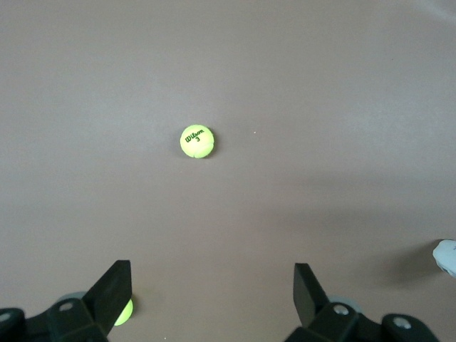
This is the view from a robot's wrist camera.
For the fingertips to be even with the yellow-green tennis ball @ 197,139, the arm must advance 39.2 cm.
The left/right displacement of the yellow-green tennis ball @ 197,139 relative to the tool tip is 5.6 cm left.
